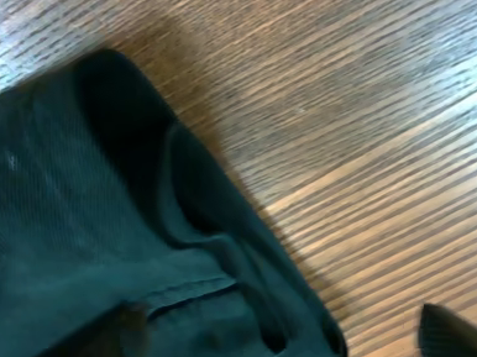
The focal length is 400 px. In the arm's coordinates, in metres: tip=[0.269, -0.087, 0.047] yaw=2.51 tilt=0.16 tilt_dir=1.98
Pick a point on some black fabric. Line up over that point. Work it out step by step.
Black fabric: at (6, 256)
Spot straight below the gripper: (259, 190)
Gap right in the image ≈ -0.095 m
Gap up in the image ≈ -0.022 m
Image right, in the arm's axes = (cos(yaw), sin(yaw)) = (cos(2.51), sin(2.51)) = (-0.807, 0.590)
Image up, in the arm's axes = (-sin(yaw), cos(yaw)) = (-0.590, -0.807)
Move = gap right × image right + gap up × image up = -0.095 × (-0.807, 0.590) + (-0.022) × (-0.590, -0.807) = (0.090, -0.038) m
Target = tip + move = (0.269, -0.087) + (0.090, -0.038) = (0.359, -0.125) m
Length of the move = √(0.090² + (-0.038)²) = 0.098 m
Lined up before moving (within 0.02 m)? 0.098 ≥ 0.02, so no
